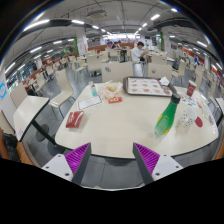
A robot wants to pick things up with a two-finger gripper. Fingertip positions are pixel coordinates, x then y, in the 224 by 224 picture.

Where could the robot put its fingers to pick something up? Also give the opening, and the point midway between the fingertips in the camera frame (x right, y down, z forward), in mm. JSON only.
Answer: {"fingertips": [[165, 105], [183, 107]], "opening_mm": 69, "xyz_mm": [182, -15, 208]}

